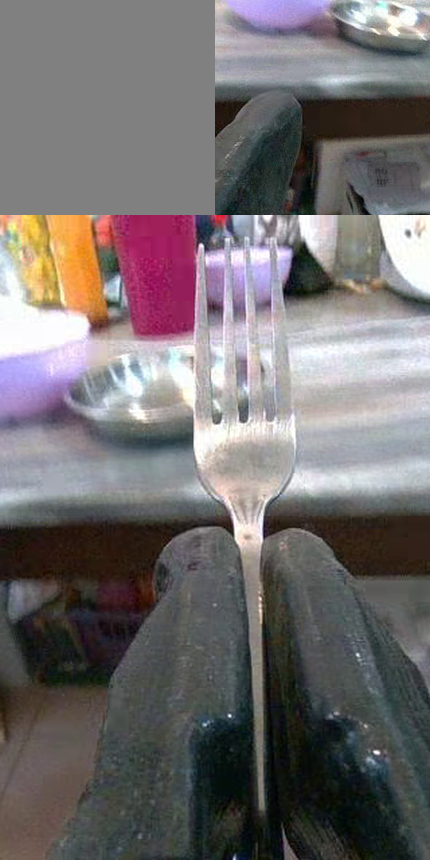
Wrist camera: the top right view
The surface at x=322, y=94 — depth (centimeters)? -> about 32.1 centimeters
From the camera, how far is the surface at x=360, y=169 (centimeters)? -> about 89.6 centimeters
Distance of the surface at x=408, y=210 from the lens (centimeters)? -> about 80.7 centimeters
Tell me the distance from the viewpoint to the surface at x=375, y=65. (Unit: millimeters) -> about 364 millimeters
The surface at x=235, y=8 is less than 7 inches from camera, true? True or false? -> false
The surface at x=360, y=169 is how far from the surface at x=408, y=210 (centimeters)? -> about 16.2 centimeters
